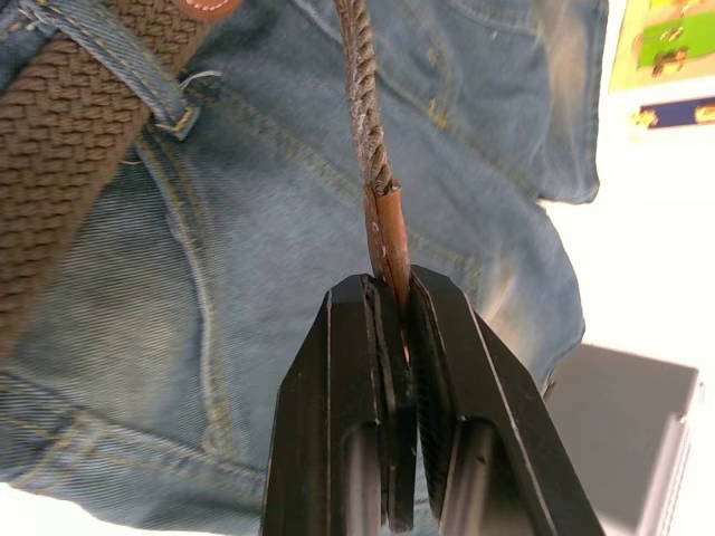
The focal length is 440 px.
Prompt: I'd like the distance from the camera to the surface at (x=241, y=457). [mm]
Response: 225 millimetres.

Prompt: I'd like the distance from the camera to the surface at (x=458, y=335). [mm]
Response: 69 millimetres.

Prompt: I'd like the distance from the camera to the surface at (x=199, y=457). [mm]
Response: 207 millimetres.

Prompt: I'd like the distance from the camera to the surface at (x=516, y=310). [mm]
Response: 408 millimetres.

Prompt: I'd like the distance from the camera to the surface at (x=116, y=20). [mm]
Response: 135 millimetres.

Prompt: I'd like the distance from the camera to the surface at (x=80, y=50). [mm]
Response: 130 millimetres.

